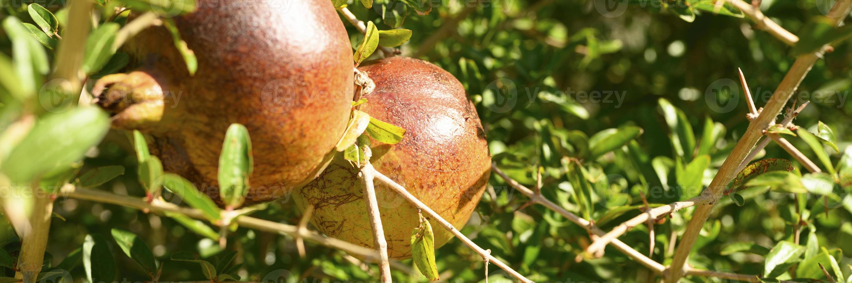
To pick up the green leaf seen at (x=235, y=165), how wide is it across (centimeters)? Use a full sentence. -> The width across the green leaf seen at (x=235, y=165) works out to 1.1 centimetres.
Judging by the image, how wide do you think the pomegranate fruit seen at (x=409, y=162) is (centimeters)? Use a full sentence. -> To fit around the pomegranate fruit seen at (x=409, y=162), the fingers should spread 8.9 centimetres.
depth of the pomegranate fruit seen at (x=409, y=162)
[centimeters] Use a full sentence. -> Relative to the camera, the pomegranate fruit seen at (x=409, y=162) sits at a depth of 31.9 centimetres.
